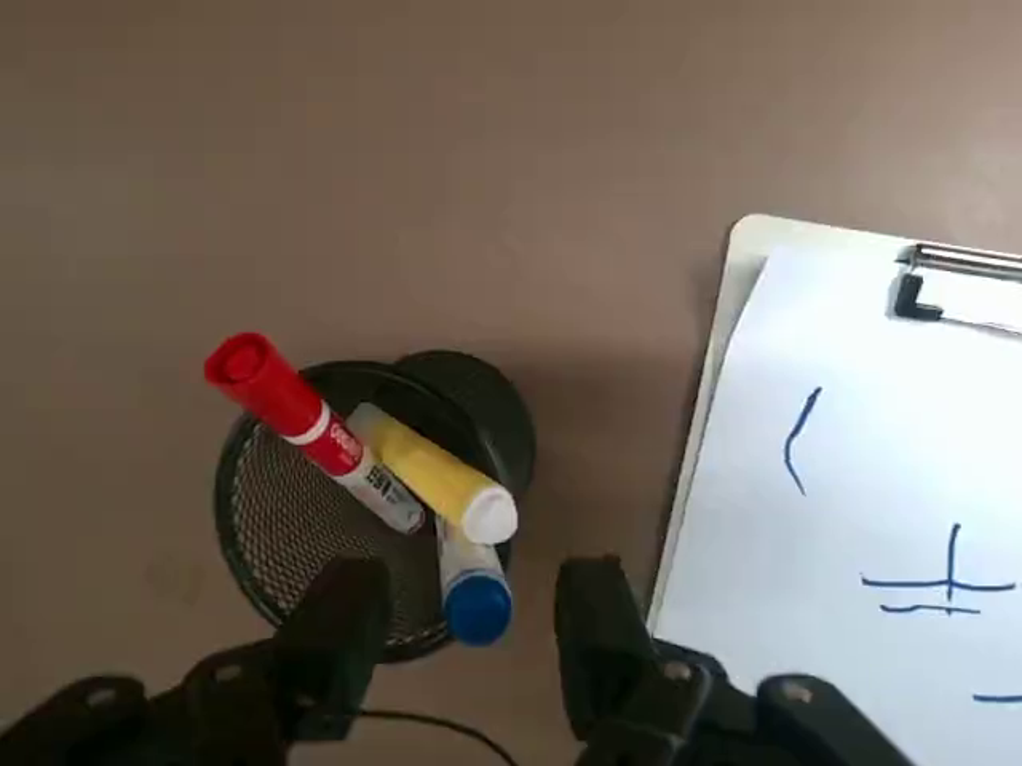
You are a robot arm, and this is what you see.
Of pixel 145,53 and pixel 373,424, pixel 373,424 is higher.
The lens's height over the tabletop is 259 mm.
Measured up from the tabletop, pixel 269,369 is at 124 mm.
